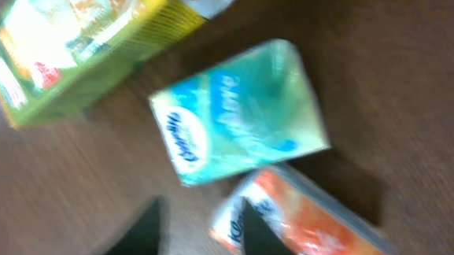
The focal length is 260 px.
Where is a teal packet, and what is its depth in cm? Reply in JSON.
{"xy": [238, 116], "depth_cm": 11.9}
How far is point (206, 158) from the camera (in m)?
0.13
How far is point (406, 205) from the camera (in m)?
0.13
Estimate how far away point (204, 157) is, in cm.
12.8
